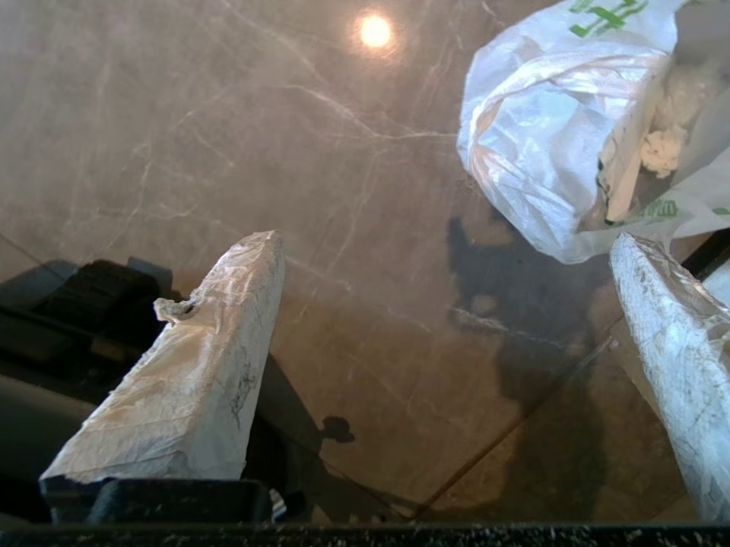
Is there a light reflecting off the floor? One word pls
Yes
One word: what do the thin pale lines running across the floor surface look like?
Veins
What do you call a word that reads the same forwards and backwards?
A palindrome
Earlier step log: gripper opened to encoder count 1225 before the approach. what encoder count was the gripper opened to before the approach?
1225 counts
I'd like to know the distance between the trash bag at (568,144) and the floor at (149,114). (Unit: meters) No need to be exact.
0.47 m.
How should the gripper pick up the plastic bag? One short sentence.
Pinch the gathered plastic gently and lift slowly so it doesn't tear or spill.
